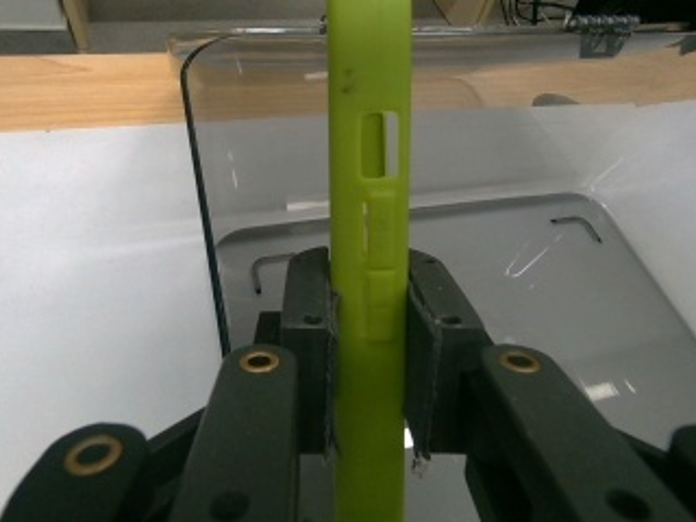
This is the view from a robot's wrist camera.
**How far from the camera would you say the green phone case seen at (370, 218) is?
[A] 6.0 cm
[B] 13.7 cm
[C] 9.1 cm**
[C]

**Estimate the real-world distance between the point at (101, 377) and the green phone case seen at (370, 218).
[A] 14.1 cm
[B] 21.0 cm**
[A]

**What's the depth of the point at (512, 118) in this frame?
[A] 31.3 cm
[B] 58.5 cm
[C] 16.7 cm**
[A]

